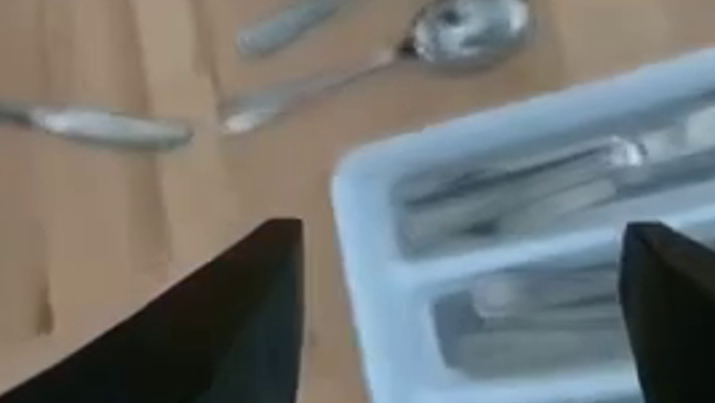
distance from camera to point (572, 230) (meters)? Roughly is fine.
~0.38 m.

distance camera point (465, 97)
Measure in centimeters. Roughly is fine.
~42 cm.

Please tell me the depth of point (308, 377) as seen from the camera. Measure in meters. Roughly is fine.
~0.46 m.

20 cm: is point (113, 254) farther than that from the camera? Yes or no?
Yes.

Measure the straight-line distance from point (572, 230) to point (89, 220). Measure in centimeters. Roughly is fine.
~28 cm.

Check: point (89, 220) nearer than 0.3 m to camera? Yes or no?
No.

